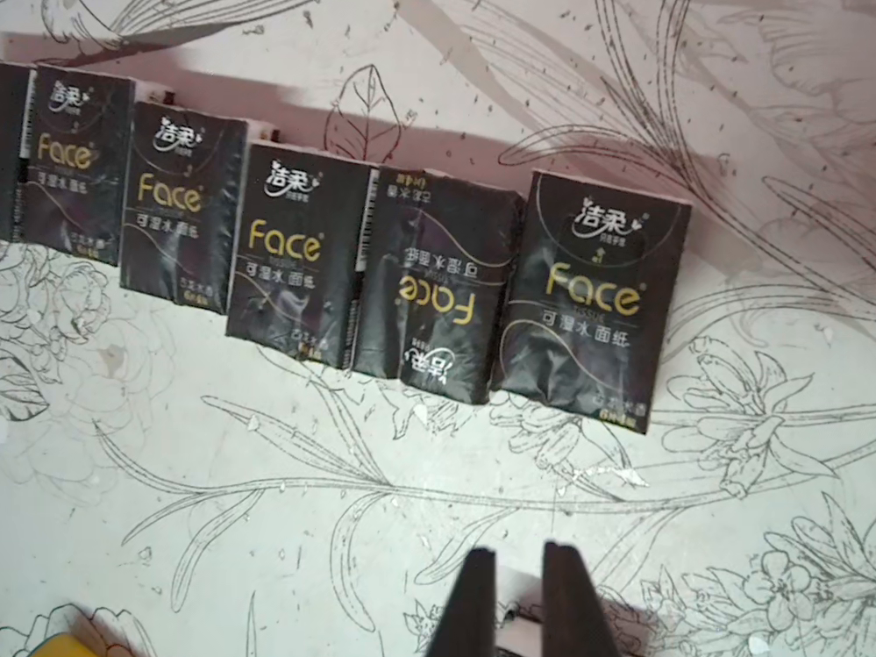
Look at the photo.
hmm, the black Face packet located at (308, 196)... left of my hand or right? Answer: left
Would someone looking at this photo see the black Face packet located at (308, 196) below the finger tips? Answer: no
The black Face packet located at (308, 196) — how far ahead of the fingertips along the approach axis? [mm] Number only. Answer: 113
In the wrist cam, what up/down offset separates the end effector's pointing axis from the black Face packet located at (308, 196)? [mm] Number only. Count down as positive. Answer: -17
